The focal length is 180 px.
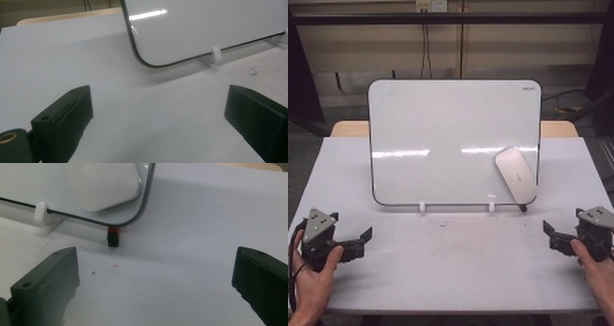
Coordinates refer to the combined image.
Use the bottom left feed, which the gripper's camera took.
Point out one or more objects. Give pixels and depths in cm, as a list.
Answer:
- whiteboard (13,176): 19.9 cm
- eraser (100,176): 15.3 cm

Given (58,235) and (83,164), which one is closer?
(83,164)

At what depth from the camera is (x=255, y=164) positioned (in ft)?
1.296

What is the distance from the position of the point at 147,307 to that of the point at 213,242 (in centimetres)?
10.5

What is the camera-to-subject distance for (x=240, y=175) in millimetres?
314

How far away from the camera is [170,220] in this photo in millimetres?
227

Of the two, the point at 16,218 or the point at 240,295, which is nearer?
the point at 240,295

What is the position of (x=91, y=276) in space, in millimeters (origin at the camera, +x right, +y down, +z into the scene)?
(-49, 30, 169)

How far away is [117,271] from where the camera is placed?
174 mm

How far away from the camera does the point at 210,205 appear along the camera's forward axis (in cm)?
25.1

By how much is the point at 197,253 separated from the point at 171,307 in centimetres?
6.7

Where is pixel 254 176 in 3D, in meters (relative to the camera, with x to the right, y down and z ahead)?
(0.189, -0.118, 0.313)

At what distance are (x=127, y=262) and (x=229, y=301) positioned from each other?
9.8 centimetres

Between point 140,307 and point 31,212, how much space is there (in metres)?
0.189

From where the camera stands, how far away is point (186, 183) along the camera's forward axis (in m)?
0.290

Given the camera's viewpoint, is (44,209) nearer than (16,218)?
Yes

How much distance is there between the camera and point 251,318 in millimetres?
147

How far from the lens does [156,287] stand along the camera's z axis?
0.163 meters
